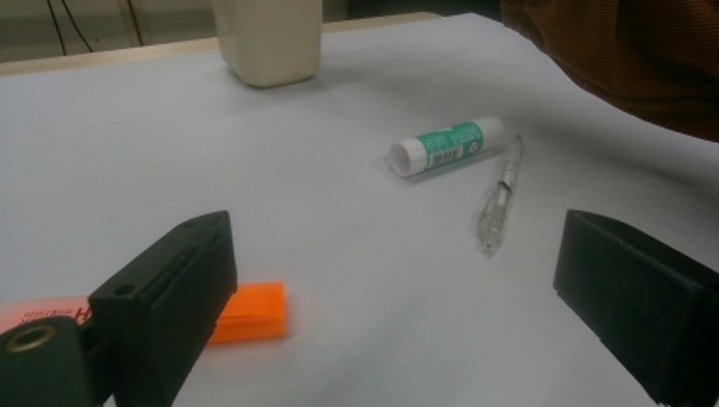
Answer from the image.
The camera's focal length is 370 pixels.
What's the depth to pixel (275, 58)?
33.1 centimeters.
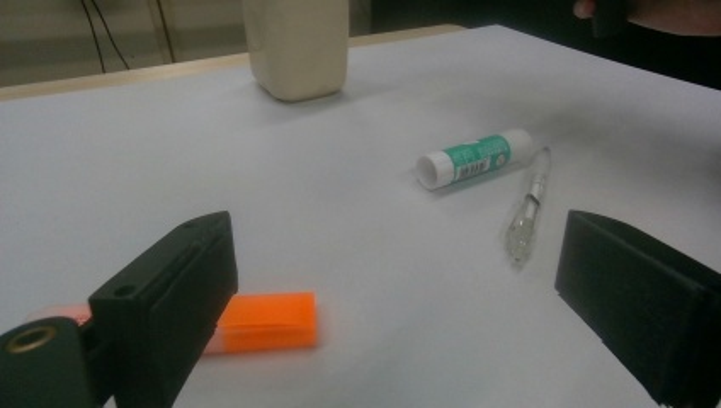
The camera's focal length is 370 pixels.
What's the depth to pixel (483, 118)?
36.4 centimeters.
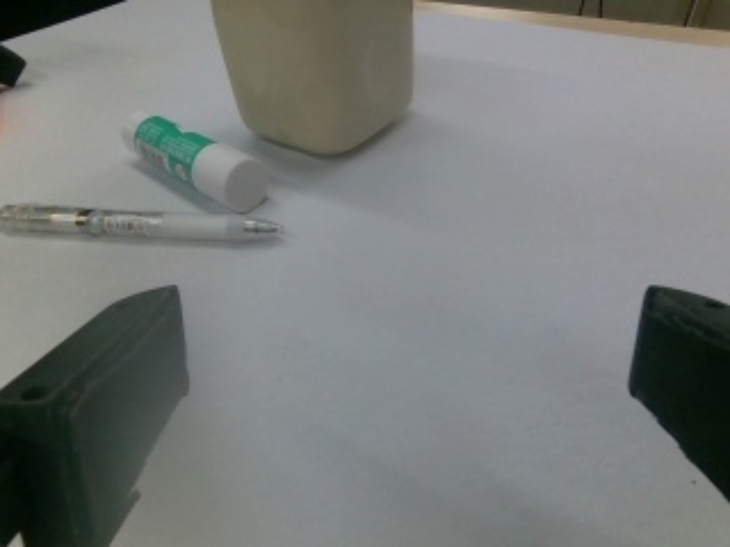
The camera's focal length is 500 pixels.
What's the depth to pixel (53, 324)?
18.6 centimeters.
